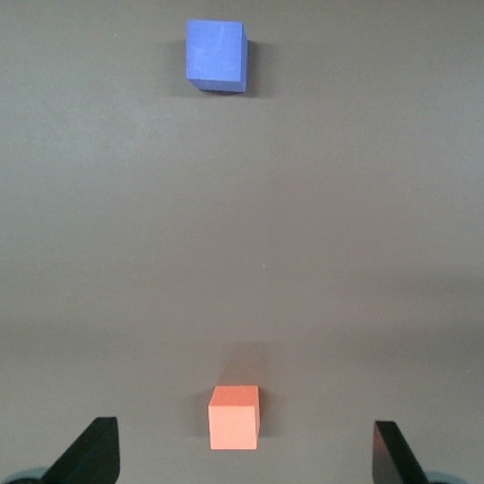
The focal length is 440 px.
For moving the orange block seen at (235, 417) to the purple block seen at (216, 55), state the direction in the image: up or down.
Up
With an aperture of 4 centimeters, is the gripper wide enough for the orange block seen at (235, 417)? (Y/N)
N
